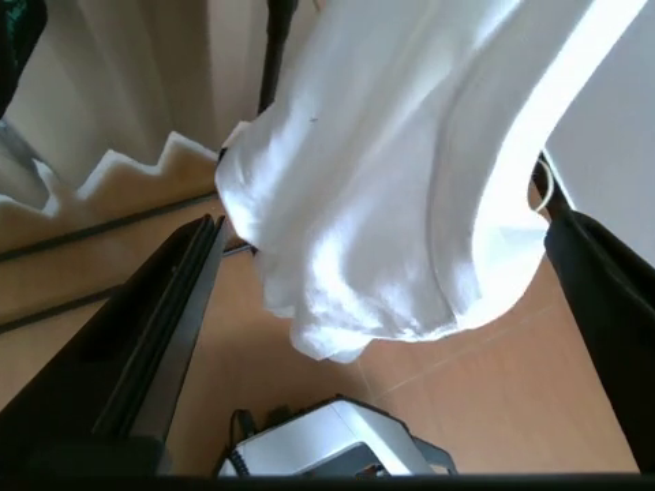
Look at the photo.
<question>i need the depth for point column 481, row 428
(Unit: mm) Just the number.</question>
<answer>1239</answer>
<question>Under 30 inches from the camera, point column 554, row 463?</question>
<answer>No</answer>
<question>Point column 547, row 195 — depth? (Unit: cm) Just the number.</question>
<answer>147.8</answer>
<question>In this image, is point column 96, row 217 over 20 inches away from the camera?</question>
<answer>Yes</answer>
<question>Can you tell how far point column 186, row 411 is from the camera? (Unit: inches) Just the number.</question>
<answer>43.1</answer>
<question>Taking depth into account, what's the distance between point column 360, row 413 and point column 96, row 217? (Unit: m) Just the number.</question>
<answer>0.824</answer>
